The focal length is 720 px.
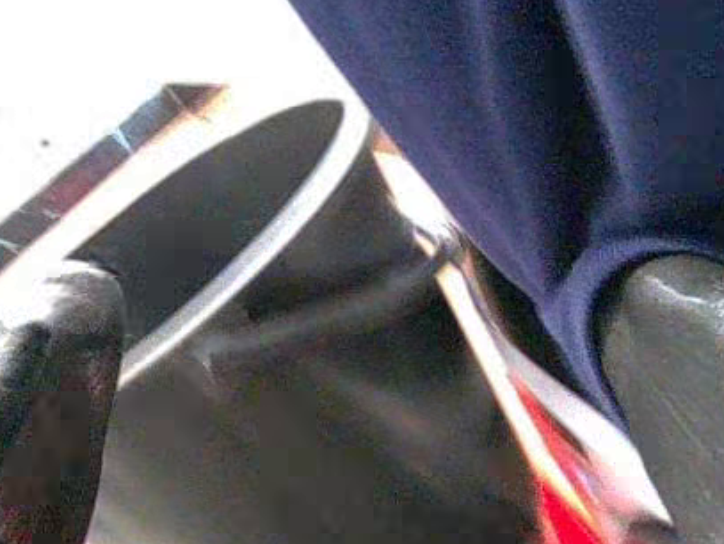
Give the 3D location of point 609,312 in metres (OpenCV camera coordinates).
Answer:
(0.032, 0.005, 0.096)

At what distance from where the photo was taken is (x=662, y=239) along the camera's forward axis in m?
0.088

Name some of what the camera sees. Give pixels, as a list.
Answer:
- navy hem (584,111)

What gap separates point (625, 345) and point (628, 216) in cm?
1.6

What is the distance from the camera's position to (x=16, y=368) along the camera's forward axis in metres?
0.062

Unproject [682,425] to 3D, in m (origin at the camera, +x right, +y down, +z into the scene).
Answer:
(0.035, 0.017, 0.081)

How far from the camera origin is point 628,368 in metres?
0.092

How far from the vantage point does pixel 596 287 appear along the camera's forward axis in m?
0.099

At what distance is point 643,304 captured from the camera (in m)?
0.087

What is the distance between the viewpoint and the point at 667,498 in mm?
85

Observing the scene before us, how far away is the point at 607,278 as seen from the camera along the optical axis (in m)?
0.097

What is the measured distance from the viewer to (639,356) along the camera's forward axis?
0.089 m
